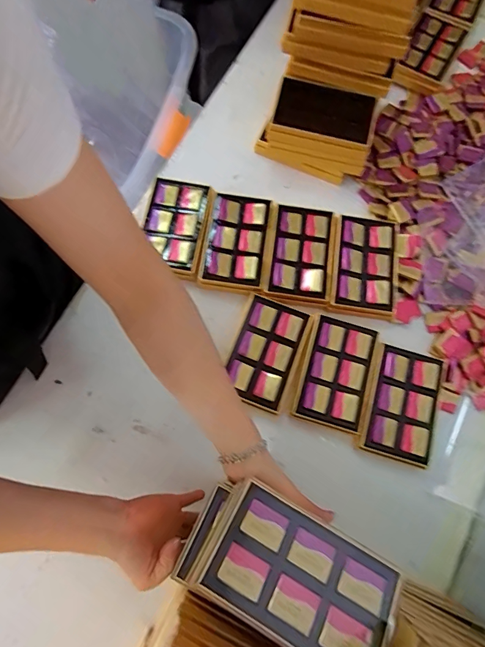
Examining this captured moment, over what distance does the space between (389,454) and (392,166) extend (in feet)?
1.675

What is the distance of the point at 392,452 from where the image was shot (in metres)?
0.555

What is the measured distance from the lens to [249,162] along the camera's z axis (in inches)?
28.98

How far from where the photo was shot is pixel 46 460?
0.533m

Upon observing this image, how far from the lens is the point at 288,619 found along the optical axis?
315mm

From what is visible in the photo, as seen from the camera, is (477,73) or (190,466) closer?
(190,466)

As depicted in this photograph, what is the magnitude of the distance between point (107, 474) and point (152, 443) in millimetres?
76

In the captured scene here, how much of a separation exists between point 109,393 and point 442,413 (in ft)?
1.719

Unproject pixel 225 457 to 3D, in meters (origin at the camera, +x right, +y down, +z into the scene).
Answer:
(-0.019, 0.148, 0.417)

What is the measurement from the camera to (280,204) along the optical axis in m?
0.672

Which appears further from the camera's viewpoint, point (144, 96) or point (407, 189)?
point (144, 96)

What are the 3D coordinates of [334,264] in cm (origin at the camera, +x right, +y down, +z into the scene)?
(15.1, -9.5, 63.8)

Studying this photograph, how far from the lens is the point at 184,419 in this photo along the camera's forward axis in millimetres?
582

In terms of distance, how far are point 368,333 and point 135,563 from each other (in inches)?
17.56

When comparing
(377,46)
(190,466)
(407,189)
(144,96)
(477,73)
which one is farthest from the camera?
(144,96)

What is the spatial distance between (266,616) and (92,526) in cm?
19.3

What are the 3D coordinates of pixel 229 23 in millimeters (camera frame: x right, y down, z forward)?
(-36, -758, 1004)

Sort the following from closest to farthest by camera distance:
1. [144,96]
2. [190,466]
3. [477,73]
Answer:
[190,466]
[477,73]
[144,96]

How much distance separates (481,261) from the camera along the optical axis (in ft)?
2.122

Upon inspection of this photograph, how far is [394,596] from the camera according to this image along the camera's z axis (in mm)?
338

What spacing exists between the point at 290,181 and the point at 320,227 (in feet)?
0.399

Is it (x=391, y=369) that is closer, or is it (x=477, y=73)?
(x=391, y=369)

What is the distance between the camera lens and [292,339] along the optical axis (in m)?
0.598
